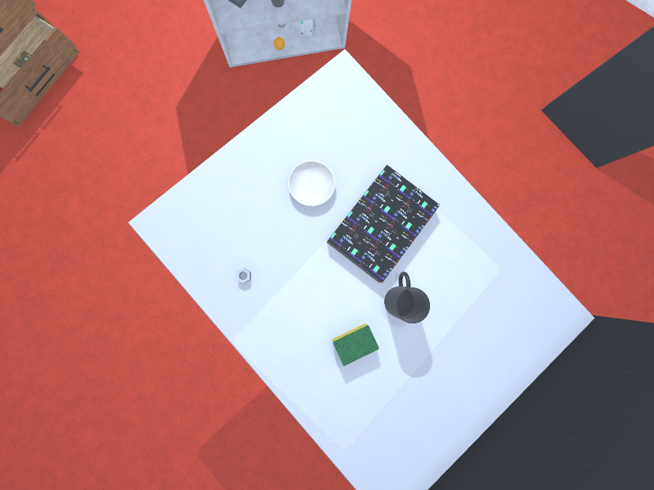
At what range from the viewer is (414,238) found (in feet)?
2.647

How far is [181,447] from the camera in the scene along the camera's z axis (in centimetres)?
161.5

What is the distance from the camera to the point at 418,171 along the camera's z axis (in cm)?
86.1

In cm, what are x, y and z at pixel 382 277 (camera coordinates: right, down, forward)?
(13.8, 8.0, 79.3)

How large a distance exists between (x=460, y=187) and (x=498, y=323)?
1.209 feet

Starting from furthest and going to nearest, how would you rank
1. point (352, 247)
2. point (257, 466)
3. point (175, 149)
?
1. point (175, 149)
2. point (257, 466)
3. point (352, 247)

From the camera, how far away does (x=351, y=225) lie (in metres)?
0.803

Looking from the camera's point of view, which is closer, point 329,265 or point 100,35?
point 329,265

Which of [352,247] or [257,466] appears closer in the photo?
[352,247]

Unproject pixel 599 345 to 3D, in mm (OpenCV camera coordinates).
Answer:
(646, 237, 762)

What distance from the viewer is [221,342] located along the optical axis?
1677 millimetres

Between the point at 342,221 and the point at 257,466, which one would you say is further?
the point at 257,466

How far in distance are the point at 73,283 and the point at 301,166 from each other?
1.565 metres

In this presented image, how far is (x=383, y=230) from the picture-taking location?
0.806 m

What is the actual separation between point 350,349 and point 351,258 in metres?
0.217

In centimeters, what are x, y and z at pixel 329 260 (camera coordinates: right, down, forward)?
(0.5, 4.1, 82.4)

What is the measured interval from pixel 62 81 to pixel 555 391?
2.573 meters

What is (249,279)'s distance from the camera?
800 mm

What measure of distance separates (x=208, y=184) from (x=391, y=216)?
477mm

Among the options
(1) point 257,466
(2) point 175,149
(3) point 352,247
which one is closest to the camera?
(3) point 352,247

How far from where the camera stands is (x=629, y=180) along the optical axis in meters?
1.878

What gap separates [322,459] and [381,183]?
1.506m

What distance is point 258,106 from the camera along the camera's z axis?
1.821 metres
